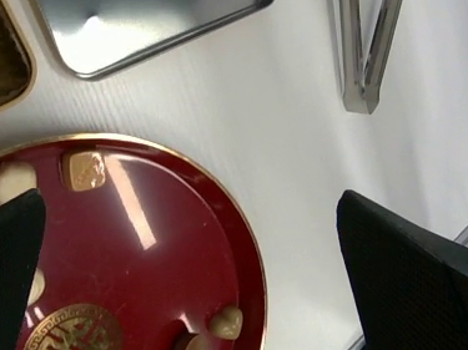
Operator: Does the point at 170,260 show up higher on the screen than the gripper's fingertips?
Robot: no
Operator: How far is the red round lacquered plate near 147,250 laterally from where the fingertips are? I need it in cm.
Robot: 3.4 to the left
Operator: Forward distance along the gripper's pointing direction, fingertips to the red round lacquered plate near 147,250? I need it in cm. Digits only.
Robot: 8.2
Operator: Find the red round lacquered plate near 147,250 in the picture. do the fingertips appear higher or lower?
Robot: higher
